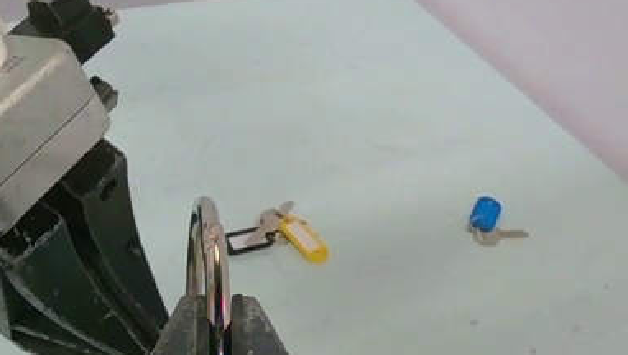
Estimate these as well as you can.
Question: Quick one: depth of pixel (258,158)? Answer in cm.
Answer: 63.7

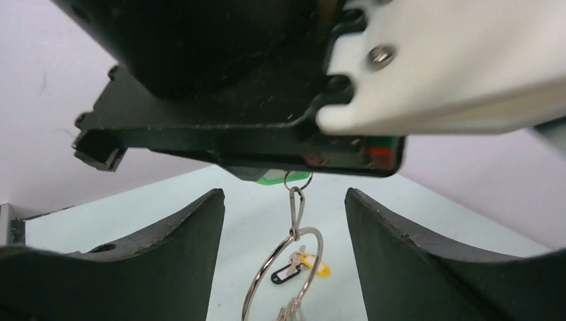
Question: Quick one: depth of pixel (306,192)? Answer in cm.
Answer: 61.5

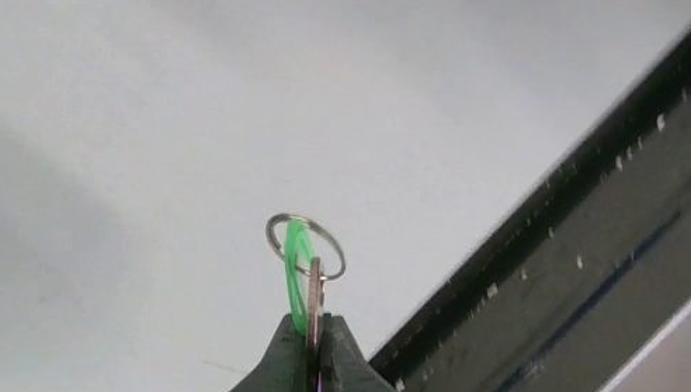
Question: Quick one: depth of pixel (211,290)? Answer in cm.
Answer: 29.7

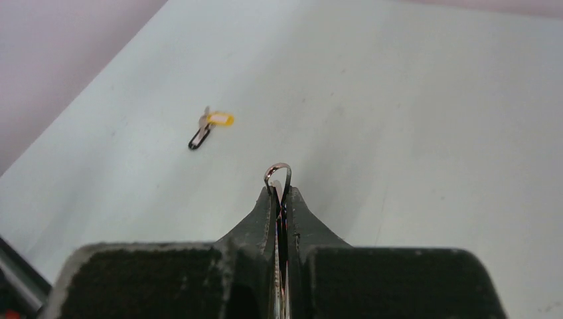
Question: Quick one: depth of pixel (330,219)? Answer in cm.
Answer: 37.2

